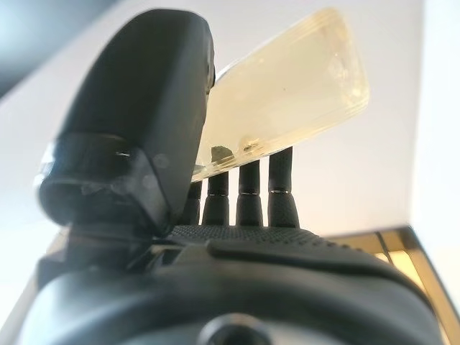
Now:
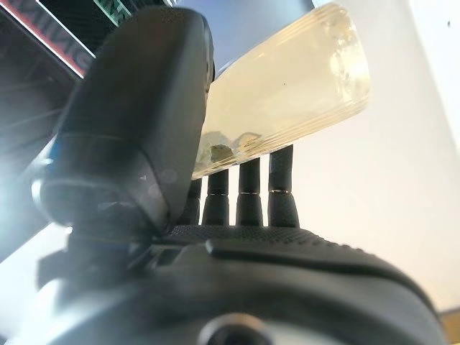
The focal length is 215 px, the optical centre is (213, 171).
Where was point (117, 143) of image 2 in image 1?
on the gripper
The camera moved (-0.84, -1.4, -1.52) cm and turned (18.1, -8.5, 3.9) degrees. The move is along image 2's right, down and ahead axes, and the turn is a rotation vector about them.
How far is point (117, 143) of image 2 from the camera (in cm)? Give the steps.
Match in image 1: it moves with the camera, so can't triangulate
Depth by eye ≈ 4.5 cm
